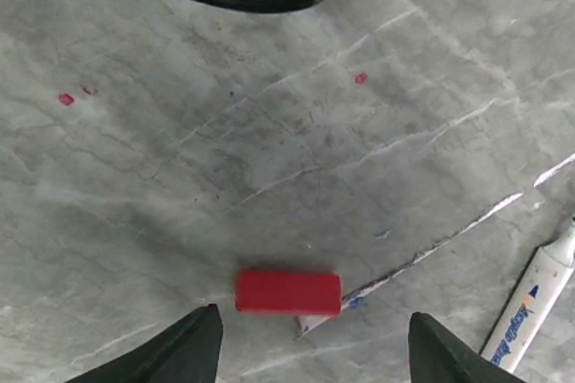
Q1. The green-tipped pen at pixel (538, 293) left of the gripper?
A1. No

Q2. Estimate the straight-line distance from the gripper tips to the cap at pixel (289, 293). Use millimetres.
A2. The cap at pixel (289, 293) is 15 millimetres away.

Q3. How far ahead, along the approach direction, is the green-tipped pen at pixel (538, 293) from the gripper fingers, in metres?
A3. It's 0.023 metres.

